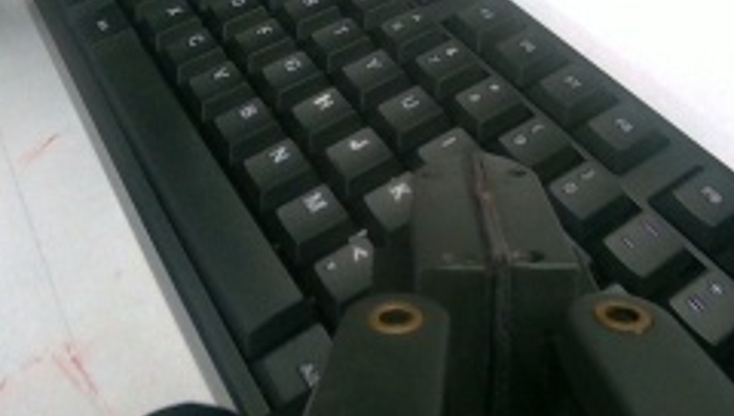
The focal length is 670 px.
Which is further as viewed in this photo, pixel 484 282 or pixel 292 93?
pixel 292 93

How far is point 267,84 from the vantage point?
0.625 feet

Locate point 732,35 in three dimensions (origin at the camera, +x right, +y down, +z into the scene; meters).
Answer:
(0.125, -0.059, 0.217)

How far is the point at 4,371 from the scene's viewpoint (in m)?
0.166

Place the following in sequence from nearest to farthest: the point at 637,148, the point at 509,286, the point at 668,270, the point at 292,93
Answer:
1. the point at 509,286
2. the point at 668,270
3. the point at 637,148
4. the point at 292,93

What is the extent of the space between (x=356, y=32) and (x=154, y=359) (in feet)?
0.350

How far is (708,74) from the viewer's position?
207mm

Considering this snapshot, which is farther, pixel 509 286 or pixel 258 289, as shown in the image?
pixel 258 289

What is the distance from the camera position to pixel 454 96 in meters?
0.179

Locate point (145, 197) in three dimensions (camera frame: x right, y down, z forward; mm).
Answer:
(-57, -3, 177)

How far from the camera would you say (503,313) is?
7.8cm

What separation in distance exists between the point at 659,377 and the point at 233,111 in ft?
0.477

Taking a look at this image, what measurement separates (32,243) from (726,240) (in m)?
0.178

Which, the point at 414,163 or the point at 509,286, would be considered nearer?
the point at 509,286

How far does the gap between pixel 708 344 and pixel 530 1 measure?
0.145 meters

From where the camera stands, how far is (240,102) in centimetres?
18.8

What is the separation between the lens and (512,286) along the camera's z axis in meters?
0.078

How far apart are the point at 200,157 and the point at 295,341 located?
6.1 centimetres

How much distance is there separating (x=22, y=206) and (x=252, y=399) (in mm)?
101

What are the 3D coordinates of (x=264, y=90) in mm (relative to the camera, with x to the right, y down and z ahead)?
(-29, -34, 192)

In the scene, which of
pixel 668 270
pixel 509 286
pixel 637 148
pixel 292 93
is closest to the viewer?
pixel 509 286

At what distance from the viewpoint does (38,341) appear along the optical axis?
0.558 ft

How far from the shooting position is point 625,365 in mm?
63
